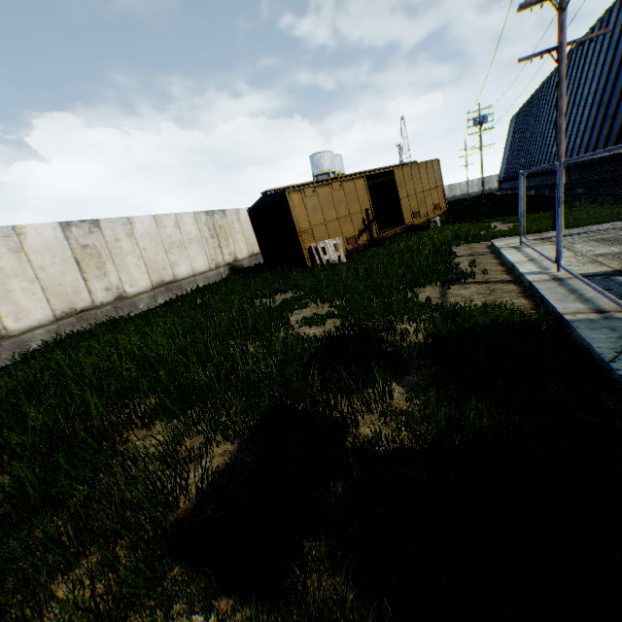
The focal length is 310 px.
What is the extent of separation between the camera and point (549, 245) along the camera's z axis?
9047 mm

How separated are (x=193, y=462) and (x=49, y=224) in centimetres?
1027

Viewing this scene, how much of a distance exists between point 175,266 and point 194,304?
12.5 feet

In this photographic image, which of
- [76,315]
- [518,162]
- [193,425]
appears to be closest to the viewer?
[193,425]

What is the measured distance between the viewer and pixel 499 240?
1141 cm

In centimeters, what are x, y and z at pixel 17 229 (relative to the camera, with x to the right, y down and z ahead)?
(-845, -233, 894)

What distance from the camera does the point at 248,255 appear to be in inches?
752

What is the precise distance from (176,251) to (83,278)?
14.1 ft

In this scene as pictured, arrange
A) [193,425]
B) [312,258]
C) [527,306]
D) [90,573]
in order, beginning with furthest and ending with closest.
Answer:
[312,258] > [527,306] > [193,425] > [90,573]

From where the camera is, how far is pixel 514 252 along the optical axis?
29.9 ft

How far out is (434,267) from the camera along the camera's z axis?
9.15 meters

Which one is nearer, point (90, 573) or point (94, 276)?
point (90, 573)

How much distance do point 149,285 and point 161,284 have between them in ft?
2.02

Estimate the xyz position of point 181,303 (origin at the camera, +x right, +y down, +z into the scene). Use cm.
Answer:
(-487, -27, 1167)

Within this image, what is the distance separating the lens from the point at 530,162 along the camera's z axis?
34.3 m

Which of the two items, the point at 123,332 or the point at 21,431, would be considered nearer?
the point at 21,431

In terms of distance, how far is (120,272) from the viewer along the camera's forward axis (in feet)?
38.1

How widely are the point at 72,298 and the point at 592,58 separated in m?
34.8

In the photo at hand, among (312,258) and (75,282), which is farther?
(312,258)

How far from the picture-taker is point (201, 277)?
15.4 metres

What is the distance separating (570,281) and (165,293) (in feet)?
44.1

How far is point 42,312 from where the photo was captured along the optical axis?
9344mm

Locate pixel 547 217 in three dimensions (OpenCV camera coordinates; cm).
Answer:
(1118, -443, 1469)
